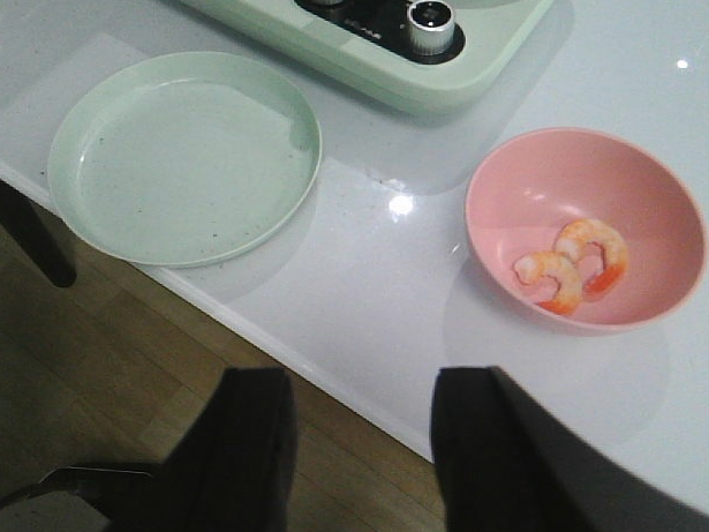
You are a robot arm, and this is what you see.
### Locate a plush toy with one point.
I can't spot any plush toy.

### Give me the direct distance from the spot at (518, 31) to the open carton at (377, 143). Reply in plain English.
I'd need a view that shows the open carton, and this one doesn't.

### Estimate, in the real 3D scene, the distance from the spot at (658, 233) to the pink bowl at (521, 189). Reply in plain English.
A string stretched from the spot at (658, 233) to the pink bowl at (521, 189) would measure 3.3 in.

